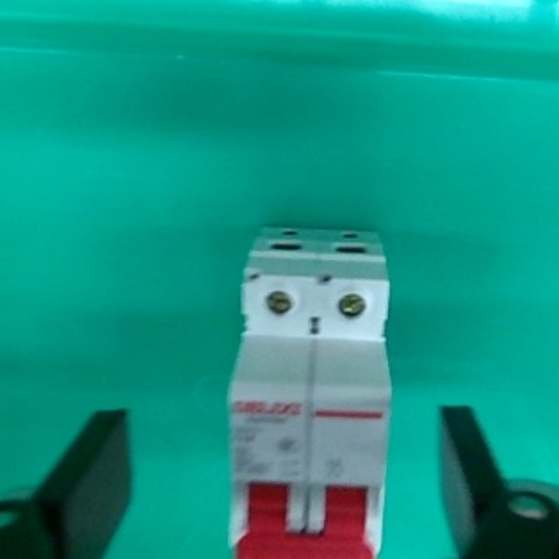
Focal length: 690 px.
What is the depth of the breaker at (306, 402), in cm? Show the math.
Actual size ≈ 3.5 cm
Edges: (230, 399), (388, 406)
Size in pixels = √((388 − 230)² + (406 − 399)²) = 158 px
Depth = focal length × actual size ÷ size in pixels = 690 × 3.5 ÷ 158 = 15.3 cm
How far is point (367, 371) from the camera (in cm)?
16.0
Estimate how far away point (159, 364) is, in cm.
22.1
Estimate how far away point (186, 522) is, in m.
0.238
